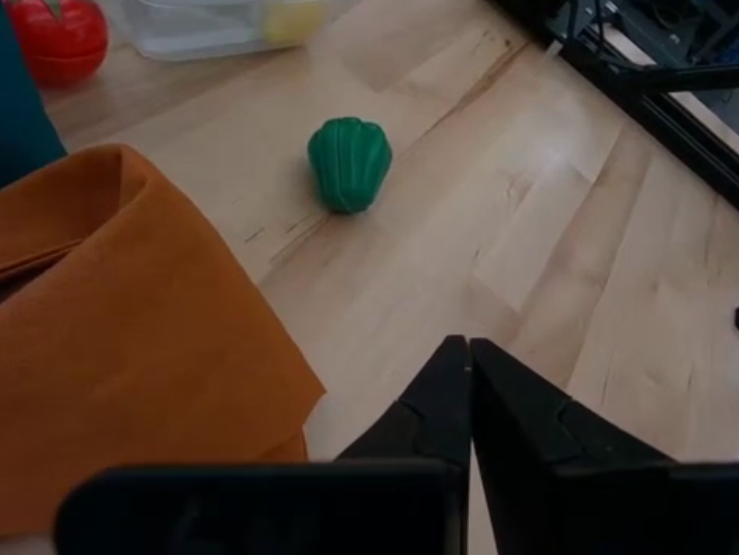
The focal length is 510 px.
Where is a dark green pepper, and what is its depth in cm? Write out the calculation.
Location: (349, 161)
Edge pixels: (349, 118), (349, 213)
Apparent size = 213 − 118 = 95 px
Actual size ≈ 5.6 cm
Distance = focal length × actual size / apparent size = 510 × 5.6 / 95 = 30.1 cm
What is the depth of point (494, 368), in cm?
8.8
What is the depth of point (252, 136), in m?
0.310
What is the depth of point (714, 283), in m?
0.473
